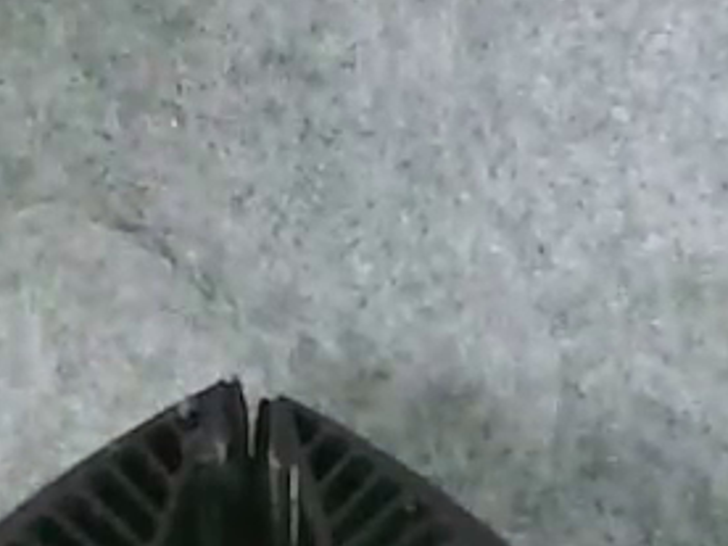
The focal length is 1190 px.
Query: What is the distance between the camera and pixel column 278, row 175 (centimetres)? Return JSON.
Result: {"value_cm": 15.7}
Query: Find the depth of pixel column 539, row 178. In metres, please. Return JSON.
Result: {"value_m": 0.159}
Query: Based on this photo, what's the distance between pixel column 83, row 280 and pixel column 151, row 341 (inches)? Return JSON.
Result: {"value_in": 0.5}
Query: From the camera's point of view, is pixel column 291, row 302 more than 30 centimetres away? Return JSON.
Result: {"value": false}
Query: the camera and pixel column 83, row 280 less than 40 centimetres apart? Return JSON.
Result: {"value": true}
